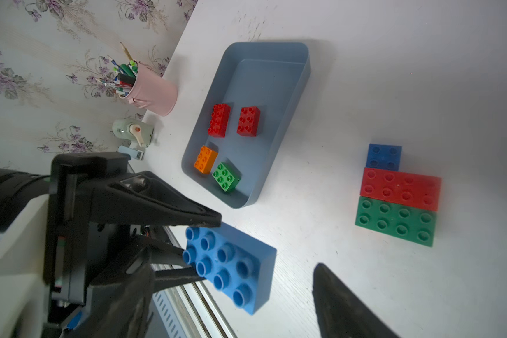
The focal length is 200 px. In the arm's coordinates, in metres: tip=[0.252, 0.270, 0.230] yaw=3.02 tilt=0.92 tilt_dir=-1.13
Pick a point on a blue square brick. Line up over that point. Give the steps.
Blue square brick: at (230, 258)
Going straight down, the gripper lands at: (252, 265)
Offset right in the picture ≈ -0.015 m
Offset up in the picture ≈ 0.002 m
Picture right, in the arm's axes = (cos(yaw), sin(yaw)) = (cos(3.02), sin(3.02)) = (-0.993, 0.121)
Picture up, in the arm's axes = (-sin(yaw), cos(yaw)) = (-0.121, -0.993)
Move = offset right × picture right + offset up × picture up = -0.015 × (-0.993, 0.121) + 0.002 × (-0.121, -0.993) = (0.015, -0.004) m
New position = tip + move = (0.252, 0.270) + (0.015, -0.004) = (0.267, 0.266) m
Length of the move = √(0.015² + (-0.004)²) = 0.016 m
Lined up before moving (within 0.02 m)? 0.016 < 0.02, so yes
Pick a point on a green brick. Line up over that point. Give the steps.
Green brick: at (408, 223)
Going straight down, the gripper lands at: (252, 265)
Offset right in the picture ≈ 0.090 m
Offset up in the picture ≈ 0.023 m
Picture right, in the arm's axes = (cos(yaw), sin(yaw)) = (cos(3.02), sin(3.02)) = (-0.993, 0.121)
Picture up, in the arm's axes = (-sin(yaw), cos(yaw)) = (-0.121, -0.993)
Move = offset right × picture right + offset up × picture up = 0.090 × (-0.993, 0.121) + 0.023 × (-0.121, -0.993) = (-0.092, -0.012) m
New position = tip + move = (0.252, 0.270) + (-0.092, -0.012) = (0.160, 0.258) m
Length of the move = √((-0.092)² + (-0.012)²) = 0.093 m
Lined up before moving (within 0.02 m)? 0.093 ≥ 0.02, so no
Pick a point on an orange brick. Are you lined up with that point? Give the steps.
Orange brick: at (206, 157)
Going straight down, the gripper lands at: (252, 265)
Offset right in the picture ≈ -0.200 m
Offset up in the picture ≈ 0.140 m
Picture right, in the arm's axes = (cos(yaw), sin(yaw)) = (cos(3.02), sin(3.02)) = (-0.993, 0.121)
Picture up, in the arm's axes = (-sin(yaw), cos(yaw)) = (-0.121, -0.993)
Move = offset right × picture right + offset up × picture up = -0.200 × (-0.993, 0.121) + 0.140 × (-0.121, -0.993) = (0.182, -0.163) m
New position = tip + move = (0.252, 0.270) + (0.182, -0.163) = (0.434, 0.107) m
Length of the move = √(0.182² + (-0.163)²) = 0.244 m
Lined up (within 0.02 m)? 0.244 ≥ 0.02, so no
